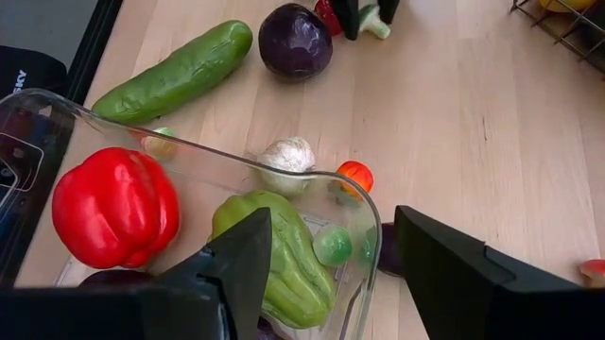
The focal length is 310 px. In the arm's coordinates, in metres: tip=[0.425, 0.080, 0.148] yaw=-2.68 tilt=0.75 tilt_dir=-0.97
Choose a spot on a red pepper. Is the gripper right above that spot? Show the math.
Red pepper: pixel (115, 205)
Going straight down, the gripper lands at: (337, 256)
Gap right in the picture ≈ -0.148 m
Gap up in the picture ≈ 0.031 m
Picture right, in the arm's axes = (cos(yaw), sin(yaw)) = (cos(-2.68), sin(-2.68)) = (-0.895, -0.445)
Picture up, in the arm's axes = (-sin(yaw), cos(yaw)) = (0.445, -0.895)
Move = gap right * picture right + gap up * picture up = -0.148 * (-0.895, -0.445) + 0.031 * (0.445, -0.895) = (0.146, 0.038) m
New position = tip + move = (0.425, 0.080) + (0.146, 0.038) = (0.571, 0.118) m
Distance to move = sqrt(0.146^2 + 0.038^2) = 0.151 m
Lined up (within 0.02 m)? 0.151 >= 0.02, so no
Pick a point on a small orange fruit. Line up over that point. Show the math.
Small orange fruit: pixel (356, 175)
Going straight down, the gripper lands at: (337, 256)
Gap right in the picture ≈ 0.016 m
Gap up in the picture ≈ 0.060 m
Picture right, in the arm's axes = (cos(yaw), sin(yaw)) = (cos(-2.68), sin(-2.68)) = (-0.895, -0.445)
Picture up, in the arm's axes = (-sin(yaw), cos(yaw)) = (0.445, -0.895)
Move = gap right * picture right + gap up * picture up = 0.016 * (-0.895, -0.445) + 0.060 * (0.445, -0.895) = (0.012, -0.061) m
New position = tip + move = (0.425, 0.080) + (0.012, -0.061) = (0.437, 0.019) m
Distance to move = sqrt(0.012^2 + (-0.061)^2) = 0.062 m
Lined up to begin with (within 0.02 m)? 0.062 >= 0.02, so no
